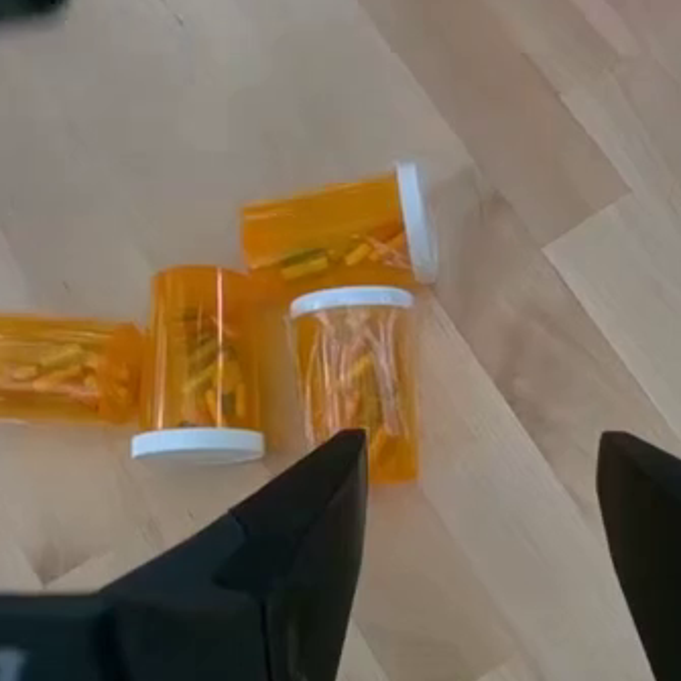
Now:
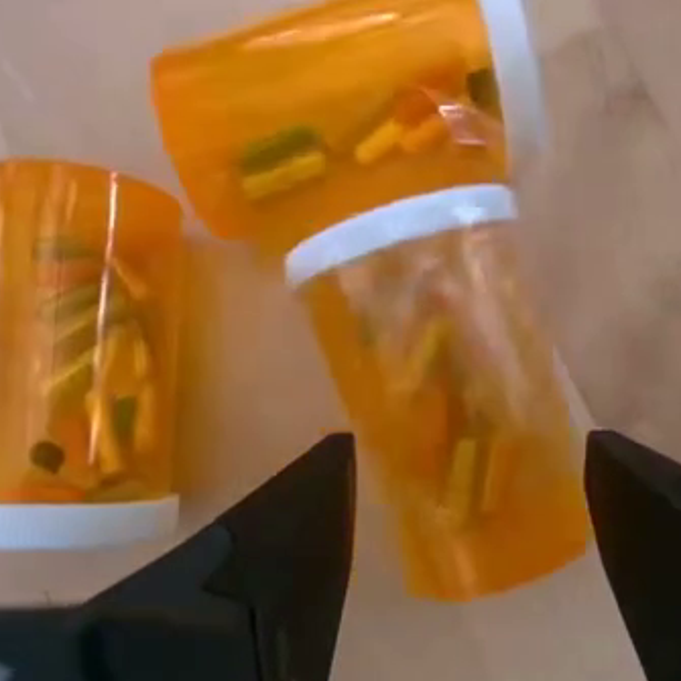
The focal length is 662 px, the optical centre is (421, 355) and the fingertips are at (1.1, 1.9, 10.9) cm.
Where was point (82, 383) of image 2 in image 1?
[204, 386]
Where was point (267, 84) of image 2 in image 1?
[297, 223]
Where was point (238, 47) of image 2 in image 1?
[283, 207]
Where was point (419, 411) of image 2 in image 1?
[359, 386]
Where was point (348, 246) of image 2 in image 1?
[322, 303]
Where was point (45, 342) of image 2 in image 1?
[184, 365]
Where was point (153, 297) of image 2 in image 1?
[240, 337]
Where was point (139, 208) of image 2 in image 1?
[232, 288]
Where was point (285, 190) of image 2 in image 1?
[303, 276]
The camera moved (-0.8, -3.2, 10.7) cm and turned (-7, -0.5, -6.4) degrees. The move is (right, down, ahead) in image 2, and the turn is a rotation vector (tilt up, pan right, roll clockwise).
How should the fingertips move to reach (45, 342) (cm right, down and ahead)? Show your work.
In image 1: (184, 365)
Lens distortion: small
Corrected for the turn = (184, 365) rotated by (7, 0.5, 6.4) degrees = (194, 258)
Parallax in x = 194 - 45 = 149 px
Pixels from centre = 194 - 421 = -227 px
Depth = (focal length × move right - pixels from centre × move ahead) / parallax = (662 × (-0.8) - (-227) × 10.7) / 149 = (-529.6 - (-2428.9)) / 149 = 1899.3 / 149 = 12.7 cm
Right of the camera = (x - centre x) × depth / focal length = (45 - 421) × 12.7 / 662 = -7.2 cm
Down from the camera = (y - centre y) × depth / focal length = (342 - 355) × 12.7 / 662 = -0.2 cm
From the fingertips = (right, down, depth) - fingertips = (-7.2, -0.2, 12.7) - (1.1, 1.9, 10.9) = (-8.3, -2.1, 1.8) cm
If I closed now, would that point be between the fingertips? no
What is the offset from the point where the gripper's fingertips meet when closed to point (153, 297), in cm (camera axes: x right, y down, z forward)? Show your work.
In image 1: (240, 337)
Lens distortion: small
Corrected for the turn = (240, 337) rotated by (7, 0.5, 6.4) degrees = (252, 236)
Parallax in x = 252 - 153 = 99 px
Pixels from centre = 252 - 421 = -169 px
Depth = (focal length × move right - pixels from centre × move ahead) / parallax = (662 × (-0.8) - (-169) × 10.7) / 99 = (-529.6 - (-1808.3)) / 99 = 1278.7 / 99 = 12.9 cm
Right of the camera = (x - centre x) × depth / focal length = (153 - 421) × 12.9 / 662 = -5.2 cm
Down from the camera = (y - centre y) × depth / focal length = (297 - 355) × 12.9 / 662 = -1.1 cm
From the fingertips = (right, down, depth) - fingertips = (-5.2, -1.1, 12.9) - (1.1, 1.9, 10.9) = (-6.3, -3.0, 2.0) cm
If I closed now, would that point be between the fingertips? no
